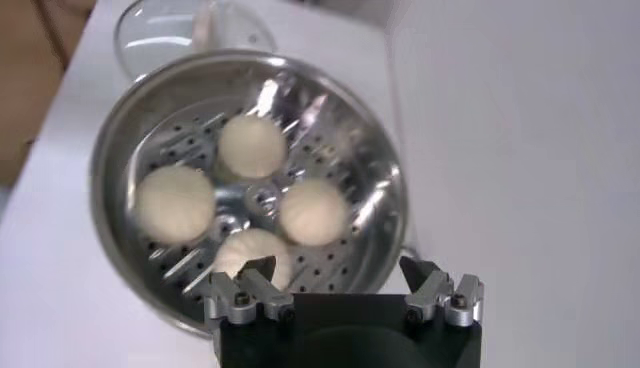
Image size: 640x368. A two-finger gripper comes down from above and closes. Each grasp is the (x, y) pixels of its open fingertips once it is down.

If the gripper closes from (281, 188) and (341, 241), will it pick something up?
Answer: Yes

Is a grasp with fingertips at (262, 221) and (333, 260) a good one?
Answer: No

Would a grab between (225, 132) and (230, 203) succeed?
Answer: No

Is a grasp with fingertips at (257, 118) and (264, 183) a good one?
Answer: Yes

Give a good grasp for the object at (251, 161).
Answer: [[213, 139], [289, 160]]

